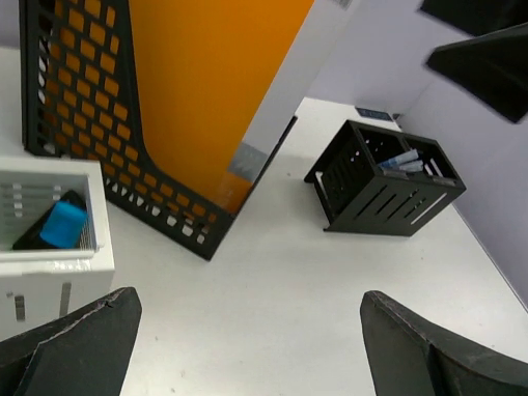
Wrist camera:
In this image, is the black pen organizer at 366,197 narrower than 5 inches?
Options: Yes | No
No
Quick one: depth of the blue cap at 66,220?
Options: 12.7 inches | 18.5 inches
12.7 inches
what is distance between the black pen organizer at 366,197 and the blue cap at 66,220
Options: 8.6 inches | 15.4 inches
15.4 inches
